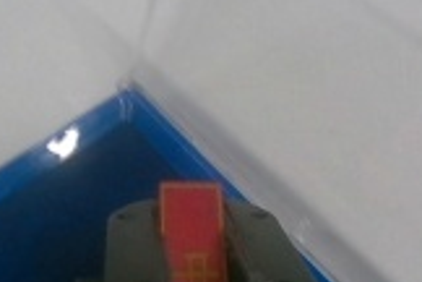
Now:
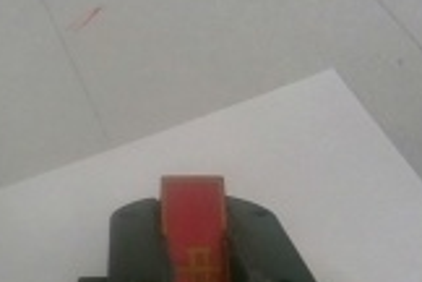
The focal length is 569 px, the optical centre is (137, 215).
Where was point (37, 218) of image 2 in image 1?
out of view
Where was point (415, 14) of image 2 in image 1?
out of view
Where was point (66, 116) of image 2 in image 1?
out of view
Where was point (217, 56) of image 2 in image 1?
out of view
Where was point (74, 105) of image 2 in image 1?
out of view
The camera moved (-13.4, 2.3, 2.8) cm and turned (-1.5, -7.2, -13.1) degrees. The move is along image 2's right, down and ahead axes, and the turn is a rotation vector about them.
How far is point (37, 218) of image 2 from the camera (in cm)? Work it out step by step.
In image 1: out of view, so can't triangulate
Depth: about 14.2 cm
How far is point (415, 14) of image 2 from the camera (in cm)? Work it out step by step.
In image 1: out of view, so can't triangulate
Depth: about 16.4 cm
